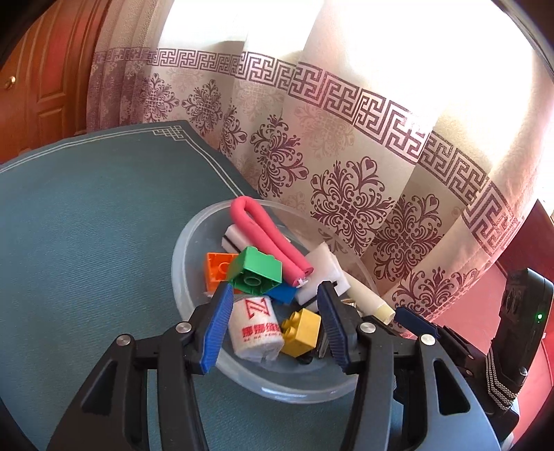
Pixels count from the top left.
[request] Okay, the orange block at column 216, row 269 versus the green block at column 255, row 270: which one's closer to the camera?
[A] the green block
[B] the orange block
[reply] [A] the green block
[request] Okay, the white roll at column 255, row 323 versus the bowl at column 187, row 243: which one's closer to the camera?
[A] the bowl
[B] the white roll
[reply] [B] the white roll
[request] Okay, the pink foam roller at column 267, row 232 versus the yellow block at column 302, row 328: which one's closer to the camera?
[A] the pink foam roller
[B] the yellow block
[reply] [B] the yellow block
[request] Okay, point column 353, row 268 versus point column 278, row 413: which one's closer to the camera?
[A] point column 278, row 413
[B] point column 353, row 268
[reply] [A] point column 278, row 413
